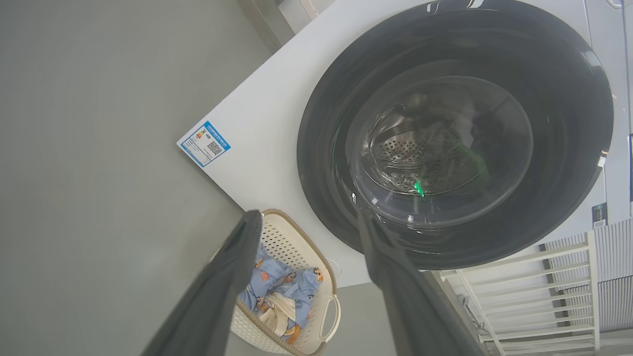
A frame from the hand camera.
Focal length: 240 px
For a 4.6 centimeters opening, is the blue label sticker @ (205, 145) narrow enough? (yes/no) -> no
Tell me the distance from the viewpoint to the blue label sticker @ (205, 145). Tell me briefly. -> The blue label sticker @ (205, 145) lies at roughly 50.3 centimeters from the camera.
